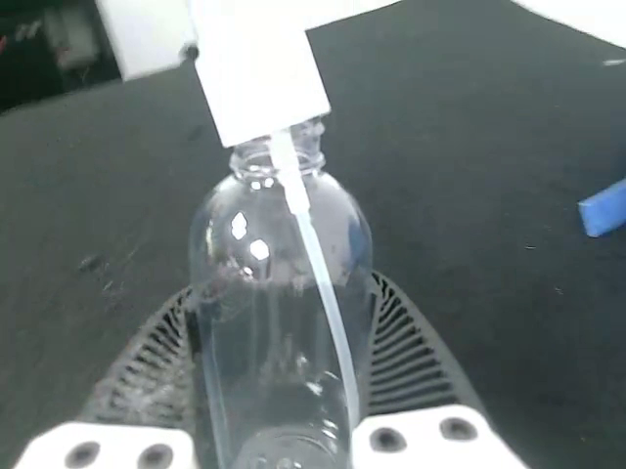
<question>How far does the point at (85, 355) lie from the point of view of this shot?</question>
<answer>185 mm</answer>
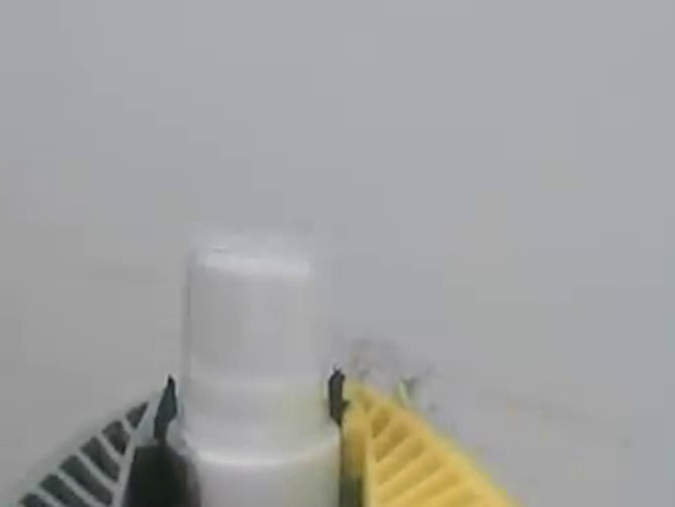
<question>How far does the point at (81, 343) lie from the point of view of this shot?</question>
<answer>933 mm</answer>
